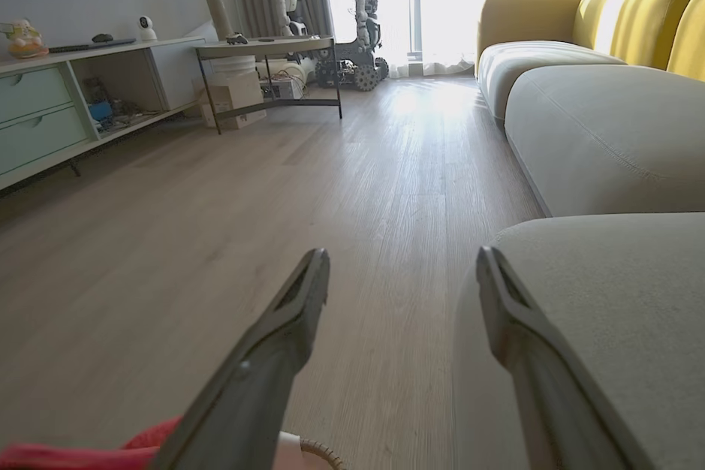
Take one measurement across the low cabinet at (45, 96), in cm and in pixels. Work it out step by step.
Actual size ≈ 39.3 cm
Endpoints: (29, 60), (73, 158)
Size in the image = sqrt((73 - 29)^2 + (158 - 60)^2) = 107 px
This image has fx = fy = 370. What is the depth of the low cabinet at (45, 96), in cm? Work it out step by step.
Depth = focal length * actual size / size in the image = 370 * 39.3 / 107 = 135.9 cm
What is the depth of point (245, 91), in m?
2.311
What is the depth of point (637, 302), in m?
0.309
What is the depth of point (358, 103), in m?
2.782
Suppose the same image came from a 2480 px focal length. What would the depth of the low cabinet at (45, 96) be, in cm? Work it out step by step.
Depth = focal length * actual size / size in the image = 2480 * 39.3 / 107 = 910.9 cm
